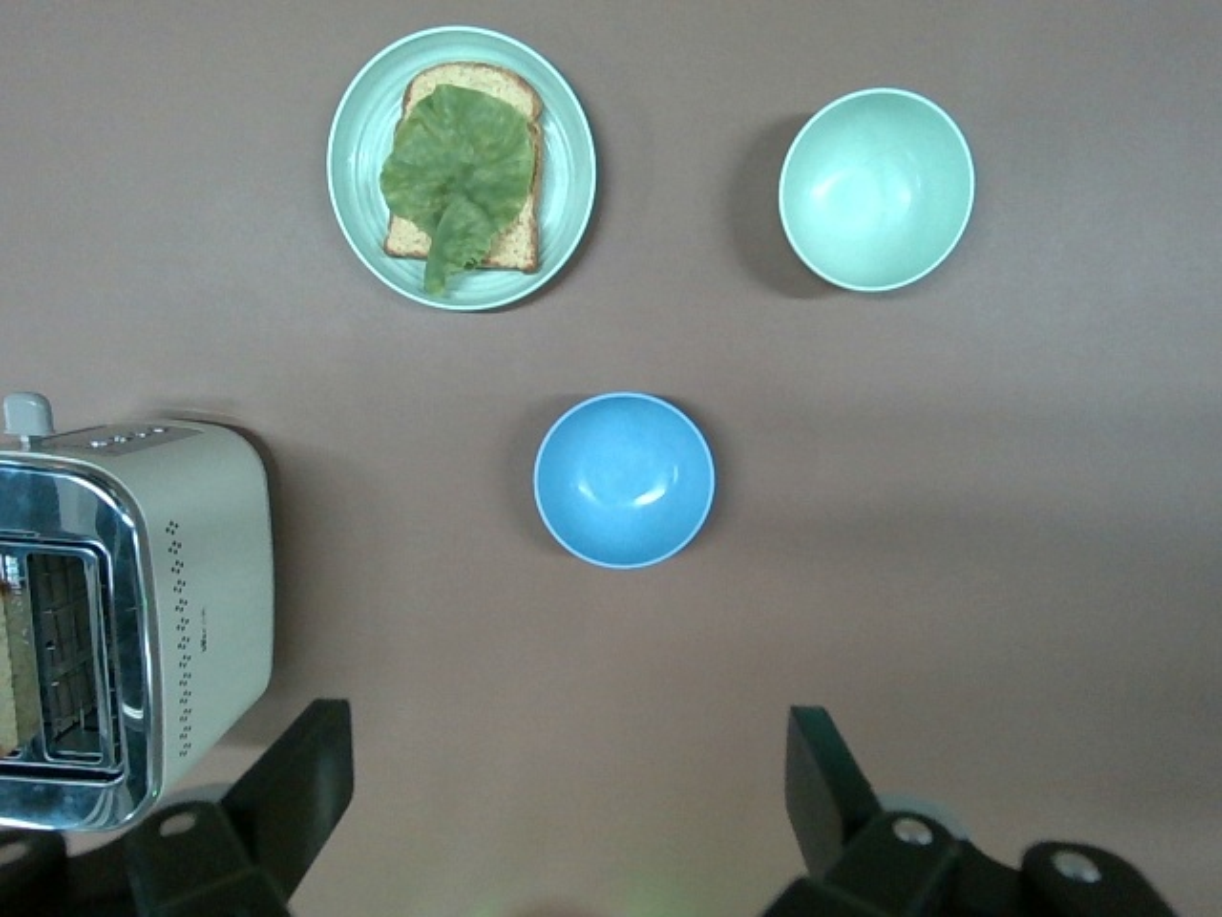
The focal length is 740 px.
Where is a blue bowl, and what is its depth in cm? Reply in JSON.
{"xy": [625, 482], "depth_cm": 60.0}
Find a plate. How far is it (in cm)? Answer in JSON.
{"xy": [371, 106], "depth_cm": 54.3}
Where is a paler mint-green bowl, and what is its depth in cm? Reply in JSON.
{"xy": [875, 172], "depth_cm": 54.6}
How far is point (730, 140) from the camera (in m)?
0.556
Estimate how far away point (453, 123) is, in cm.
53.0
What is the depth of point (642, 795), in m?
0.662
